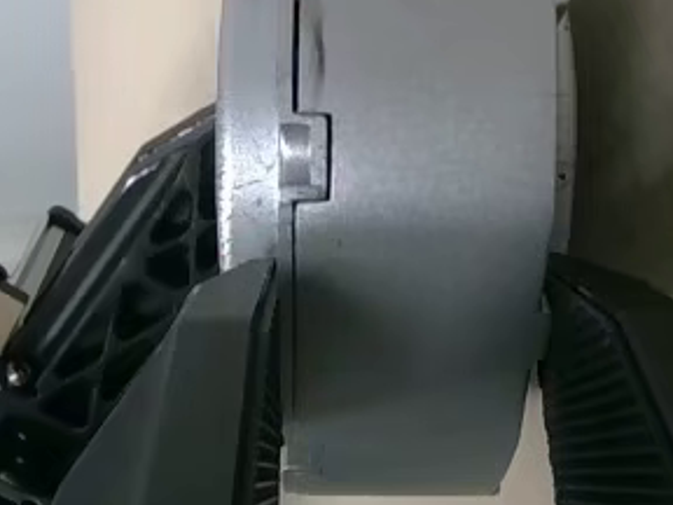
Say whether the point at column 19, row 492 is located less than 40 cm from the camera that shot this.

yes

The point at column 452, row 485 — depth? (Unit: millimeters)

Looks like 105 mm.

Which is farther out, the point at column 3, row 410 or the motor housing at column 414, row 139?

The point at column 3, row 410 sits farther back.

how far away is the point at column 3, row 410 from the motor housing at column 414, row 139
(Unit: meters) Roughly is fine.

It comes to 0.11 m.

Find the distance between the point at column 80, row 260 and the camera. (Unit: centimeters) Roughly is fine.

16 cm.

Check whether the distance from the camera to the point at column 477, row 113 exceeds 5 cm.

yes

